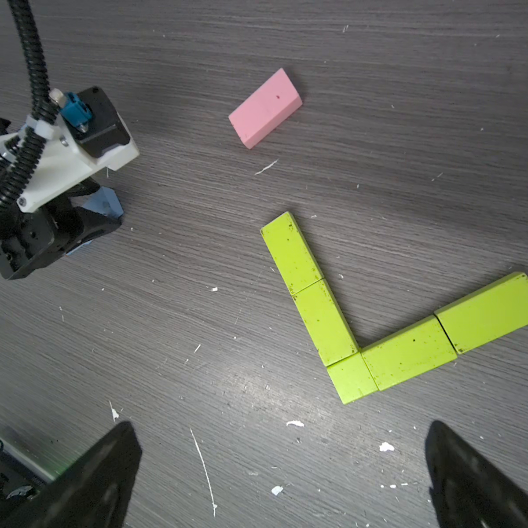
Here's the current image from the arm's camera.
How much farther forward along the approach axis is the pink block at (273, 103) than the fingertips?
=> 0.22 m.
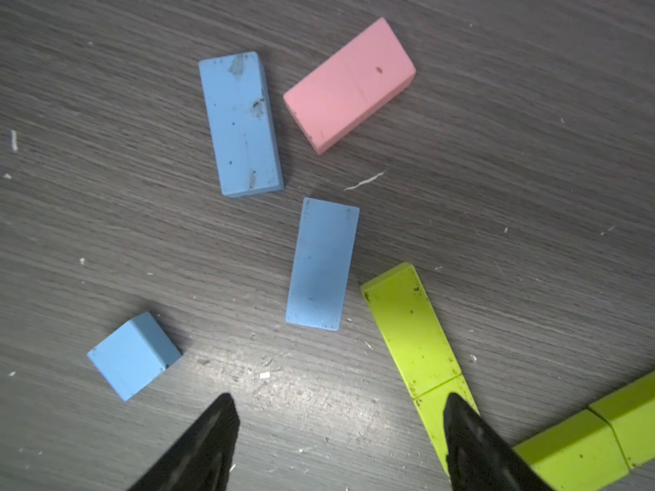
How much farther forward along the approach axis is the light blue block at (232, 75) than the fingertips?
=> 0.09 m.
